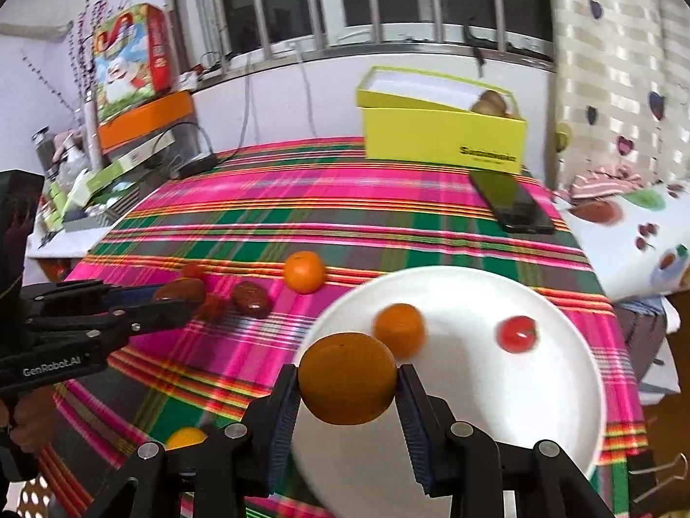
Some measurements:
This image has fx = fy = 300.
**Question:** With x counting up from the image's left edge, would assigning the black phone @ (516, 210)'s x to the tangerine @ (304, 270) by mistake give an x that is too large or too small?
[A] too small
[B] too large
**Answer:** B

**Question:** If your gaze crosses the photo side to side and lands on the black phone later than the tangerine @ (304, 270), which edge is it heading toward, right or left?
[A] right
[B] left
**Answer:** A

